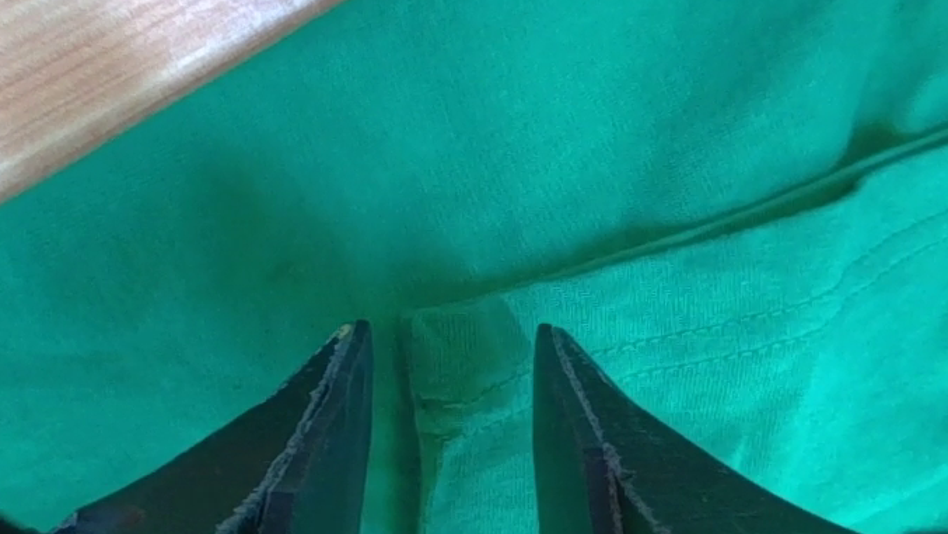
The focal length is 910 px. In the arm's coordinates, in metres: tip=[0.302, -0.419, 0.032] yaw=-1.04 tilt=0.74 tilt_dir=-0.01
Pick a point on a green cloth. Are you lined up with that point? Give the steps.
Green cloth: at (689, 125)
Spot straight below the gripper: (436, 340)
Offset right in the image: about 0.049 m
Offset up in the image: about 0.035 m
Image right, in the arm's axes = (cos(yaw), sin(yaw)) = (cos(-1.04), sin(-1.04)) = (0.506, -0.862)
Image up, in the arm's axes = (-sin(yaw), cos(yaw)) = (0.862, 0.506)
Move = offset right * image right + offset up * image up = 0.049 * (0.506, -0.862) + 0.035 * (0.862, 0.506) = (0.055, -0.025) m
Target = tip + move = (0.302, -0.419) + (0.055, -0.025) = (0.357, -0.444) m
Length of the move = sqrt(0.055^2 + (-0.025)^2) = 0.060 m
Lined up (within 0.02 m)? 0.060 >= 0.02, so no
